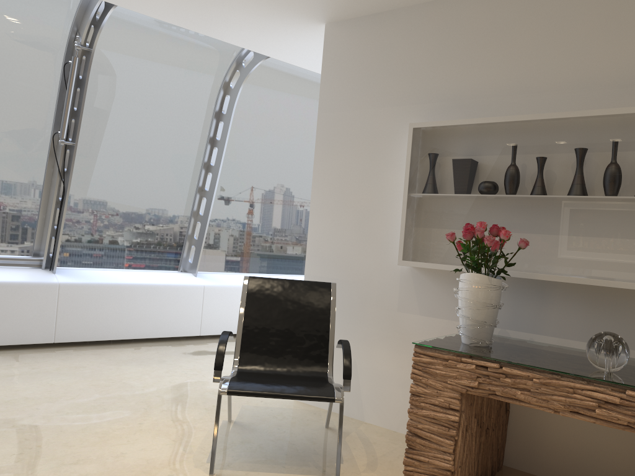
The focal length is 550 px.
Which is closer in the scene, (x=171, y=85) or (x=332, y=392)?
(x=332, y=392)

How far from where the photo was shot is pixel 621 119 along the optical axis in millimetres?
2816

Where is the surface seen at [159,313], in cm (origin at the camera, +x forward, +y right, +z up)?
(590, -169, -81)

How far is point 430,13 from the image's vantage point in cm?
369

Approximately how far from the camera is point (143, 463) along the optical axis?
2.86 m

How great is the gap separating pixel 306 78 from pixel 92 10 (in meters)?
2.51

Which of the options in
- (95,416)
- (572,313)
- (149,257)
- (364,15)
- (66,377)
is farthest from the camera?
(149,257)

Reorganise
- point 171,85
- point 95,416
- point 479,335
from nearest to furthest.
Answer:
1. point 479,335
2. point 95,416
3. point 171,85

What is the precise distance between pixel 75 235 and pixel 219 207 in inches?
64.9

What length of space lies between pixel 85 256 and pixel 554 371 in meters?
4.94

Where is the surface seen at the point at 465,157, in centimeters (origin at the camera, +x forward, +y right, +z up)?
(331, 89, 48)

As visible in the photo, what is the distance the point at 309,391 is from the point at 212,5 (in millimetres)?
2882

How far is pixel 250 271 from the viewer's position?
722cm

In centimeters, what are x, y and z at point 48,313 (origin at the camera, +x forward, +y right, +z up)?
(519, -255, -71)

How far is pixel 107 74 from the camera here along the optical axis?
212 inches

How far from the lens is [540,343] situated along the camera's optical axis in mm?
3123

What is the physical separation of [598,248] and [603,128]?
0.62m

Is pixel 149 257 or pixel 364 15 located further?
pixel 149 257

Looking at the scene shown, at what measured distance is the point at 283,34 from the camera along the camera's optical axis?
4524mm

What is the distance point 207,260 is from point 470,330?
4492mm

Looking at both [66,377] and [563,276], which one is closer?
[563,276]

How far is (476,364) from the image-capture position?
2.58 m

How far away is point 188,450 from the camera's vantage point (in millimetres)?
3067
